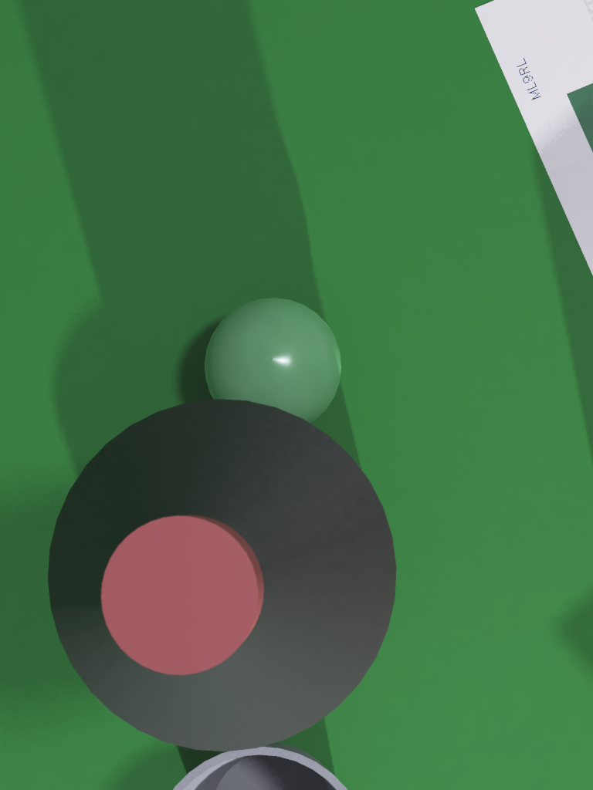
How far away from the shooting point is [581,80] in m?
0.564

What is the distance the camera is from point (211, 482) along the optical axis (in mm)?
281

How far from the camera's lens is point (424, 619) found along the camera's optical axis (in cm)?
54.6

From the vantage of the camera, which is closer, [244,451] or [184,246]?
[244,451]

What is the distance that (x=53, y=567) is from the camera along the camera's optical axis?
31.8cm

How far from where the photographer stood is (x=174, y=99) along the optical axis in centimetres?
57.1

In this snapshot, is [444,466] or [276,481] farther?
[444,466]

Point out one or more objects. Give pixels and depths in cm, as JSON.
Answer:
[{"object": "bottle", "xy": [221, 575], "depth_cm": 24.2}]

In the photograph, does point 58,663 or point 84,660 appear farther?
point 58,663

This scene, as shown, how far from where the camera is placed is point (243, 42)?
0.572 m

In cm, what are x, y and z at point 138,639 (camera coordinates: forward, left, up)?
(24.2, 3.0, -4.6)

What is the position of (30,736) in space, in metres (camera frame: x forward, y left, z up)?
(0.549, 0.115, -0.147)

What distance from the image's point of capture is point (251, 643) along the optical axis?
26.8 cm

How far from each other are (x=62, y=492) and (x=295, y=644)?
0.294 m

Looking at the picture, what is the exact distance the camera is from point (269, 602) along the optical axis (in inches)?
10.47

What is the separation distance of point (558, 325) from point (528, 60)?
119 millimetres

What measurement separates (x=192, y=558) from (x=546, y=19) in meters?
0.402

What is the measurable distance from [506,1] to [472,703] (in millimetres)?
308
